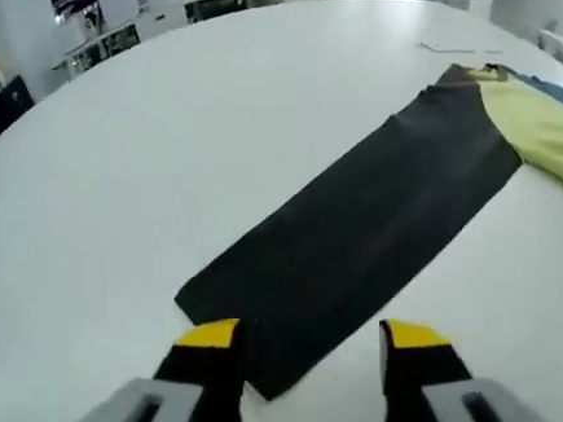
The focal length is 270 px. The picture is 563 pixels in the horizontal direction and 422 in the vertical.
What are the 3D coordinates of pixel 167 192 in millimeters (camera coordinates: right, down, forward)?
(-100, -16, 225)

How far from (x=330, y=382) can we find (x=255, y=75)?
14.26 inches

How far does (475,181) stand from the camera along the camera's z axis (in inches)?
7.26

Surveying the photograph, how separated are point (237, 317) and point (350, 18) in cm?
68.1

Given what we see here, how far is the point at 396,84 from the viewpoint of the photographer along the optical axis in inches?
11.70

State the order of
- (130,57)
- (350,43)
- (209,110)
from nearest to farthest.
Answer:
(209,110) → (350,43) → (130,57)

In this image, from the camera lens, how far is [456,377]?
0.193 ft

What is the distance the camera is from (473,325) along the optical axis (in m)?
0.12

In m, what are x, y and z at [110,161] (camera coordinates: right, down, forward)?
(-0.203, -0.057, 0.272)

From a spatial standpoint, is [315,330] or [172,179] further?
[172,179]

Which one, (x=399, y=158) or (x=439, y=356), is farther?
(x=399, y=158)

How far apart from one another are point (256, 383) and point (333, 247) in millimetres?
95

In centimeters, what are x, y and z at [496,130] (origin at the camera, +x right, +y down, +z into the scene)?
(23.4, -9.0, 22.1)

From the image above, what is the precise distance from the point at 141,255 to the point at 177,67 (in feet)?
1.27

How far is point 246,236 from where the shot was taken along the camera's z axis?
0.18m

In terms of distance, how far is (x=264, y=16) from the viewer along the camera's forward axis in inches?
24.07

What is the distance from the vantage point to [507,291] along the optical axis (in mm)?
131

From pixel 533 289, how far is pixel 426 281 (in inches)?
3.65

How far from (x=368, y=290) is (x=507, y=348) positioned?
10.5 centimetres

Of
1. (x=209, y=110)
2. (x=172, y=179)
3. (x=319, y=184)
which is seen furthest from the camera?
(x=209, y=110)

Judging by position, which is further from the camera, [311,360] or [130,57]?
[130,57]

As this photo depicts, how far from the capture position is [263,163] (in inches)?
9.06

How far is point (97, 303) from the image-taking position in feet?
0.54
